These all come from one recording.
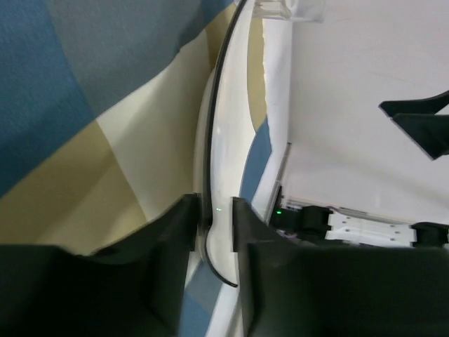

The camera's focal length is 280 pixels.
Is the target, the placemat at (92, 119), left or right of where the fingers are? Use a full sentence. Relative to my fingers, the placemat at (92, 119) is on my left.
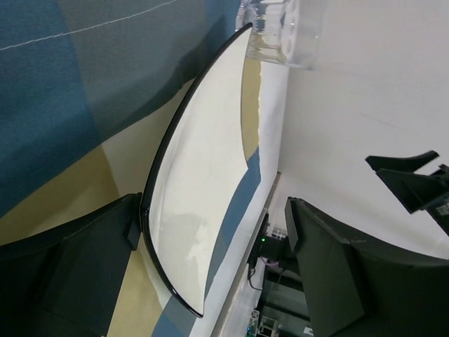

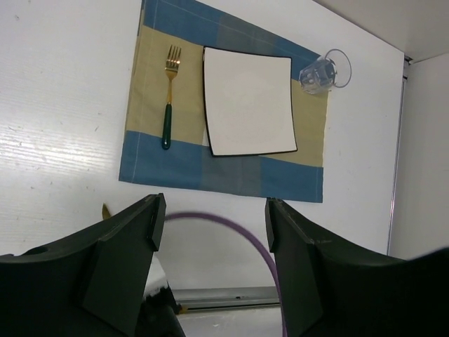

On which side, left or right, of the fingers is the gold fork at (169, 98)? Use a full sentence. To line up with the gold fork at (169, 98), the gripper must shift left.
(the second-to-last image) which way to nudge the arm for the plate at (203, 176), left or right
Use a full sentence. With the gripper as reference, the plate at (203, 176) sits to the left.
